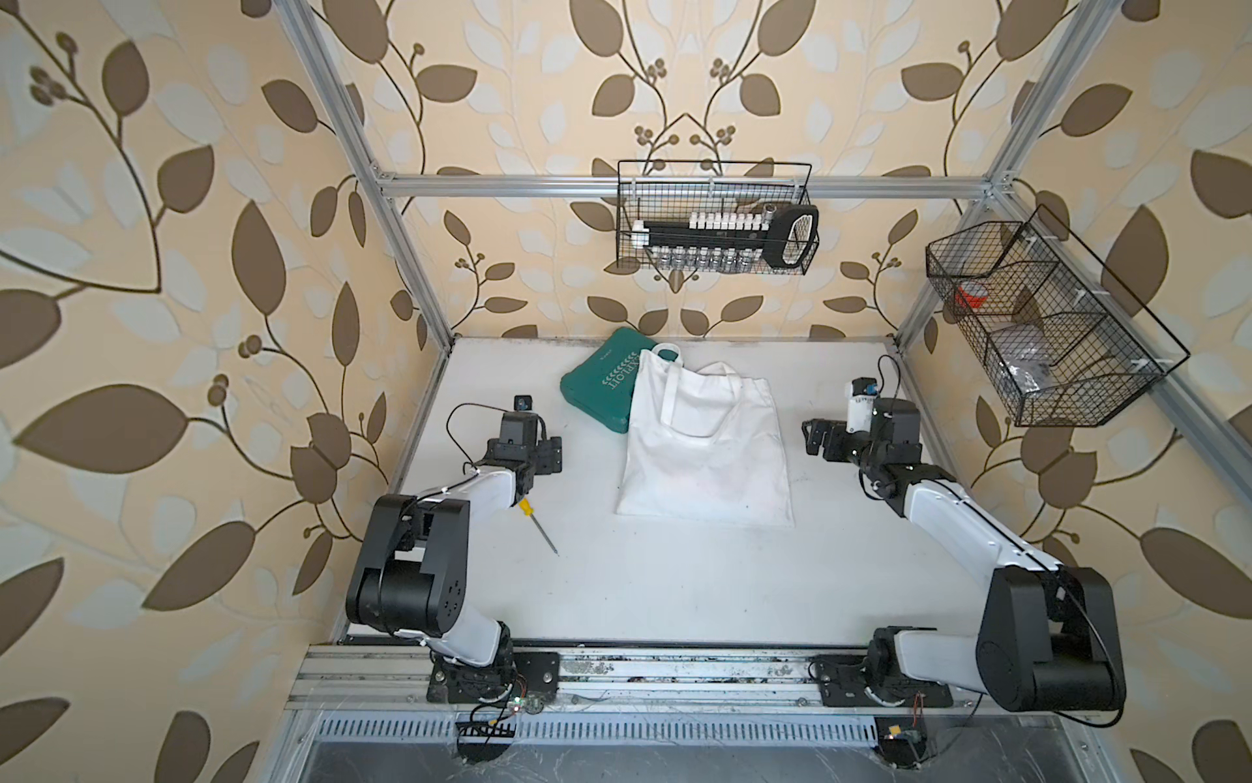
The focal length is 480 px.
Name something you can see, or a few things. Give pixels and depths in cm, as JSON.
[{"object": "white printed tote bag", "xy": [706, 442], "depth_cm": 99.3}, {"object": "green plastic tool case", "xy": [600, 386], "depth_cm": 107.0}, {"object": "black socket bit set", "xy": [786, 236], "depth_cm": 85.1}, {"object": "red small item in basket", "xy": [974, 293], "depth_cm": 88.8}]
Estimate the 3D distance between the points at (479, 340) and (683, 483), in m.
0.663
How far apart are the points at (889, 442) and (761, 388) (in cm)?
44.5
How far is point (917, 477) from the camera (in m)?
0.625
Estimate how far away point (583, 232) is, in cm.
102.0
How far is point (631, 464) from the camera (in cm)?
96.5
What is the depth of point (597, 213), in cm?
98.1
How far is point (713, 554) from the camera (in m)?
0.918
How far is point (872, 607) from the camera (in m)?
0.839
